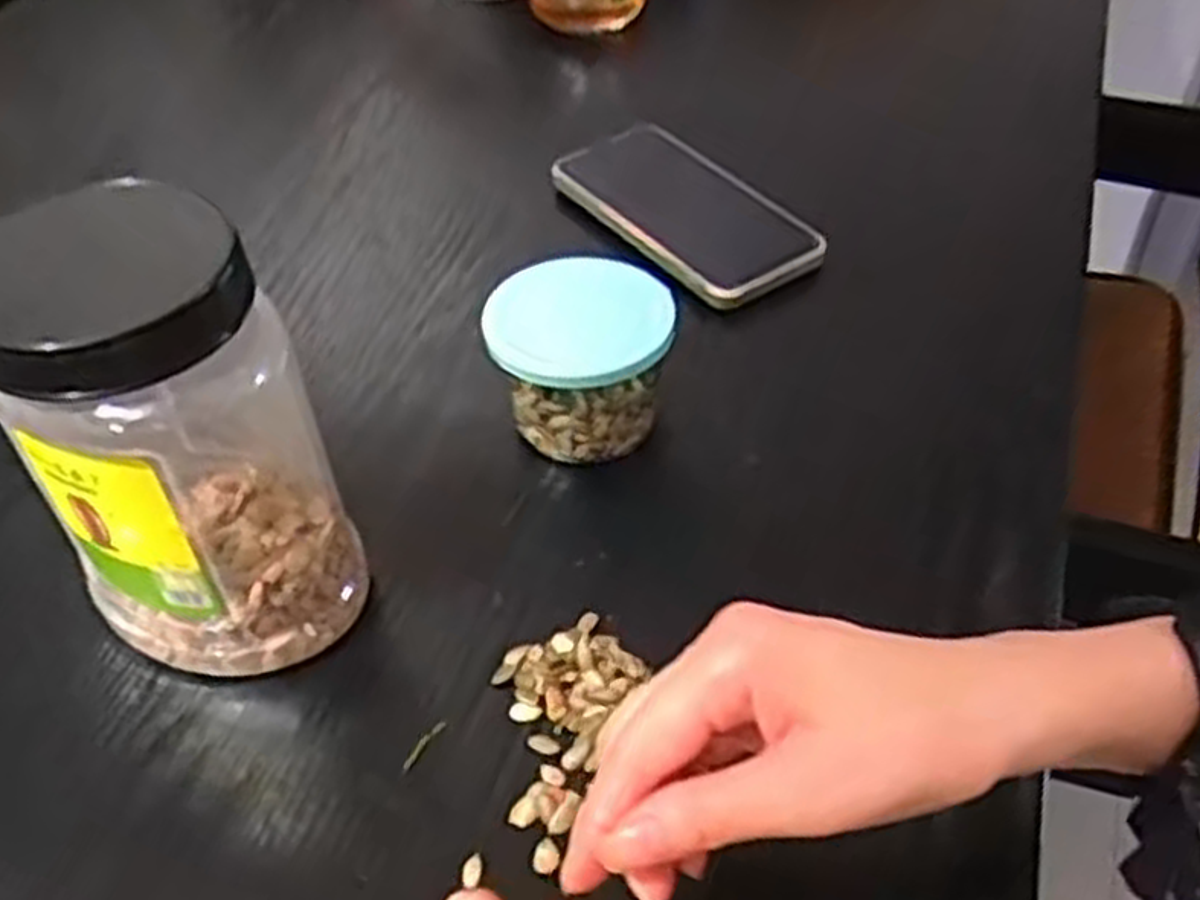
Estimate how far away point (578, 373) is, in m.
0.488
